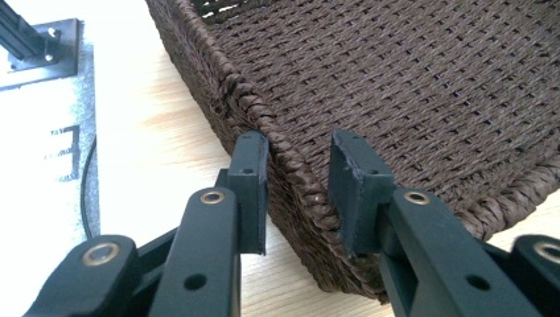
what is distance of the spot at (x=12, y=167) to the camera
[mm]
923
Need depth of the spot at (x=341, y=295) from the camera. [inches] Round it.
7
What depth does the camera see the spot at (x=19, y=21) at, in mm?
1026
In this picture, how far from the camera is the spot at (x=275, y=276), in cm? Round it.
19
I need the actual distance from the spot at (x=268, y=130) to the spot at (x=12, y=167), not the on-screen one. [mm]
1185
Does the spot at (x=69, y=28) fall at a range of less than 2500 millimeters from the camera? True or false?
true
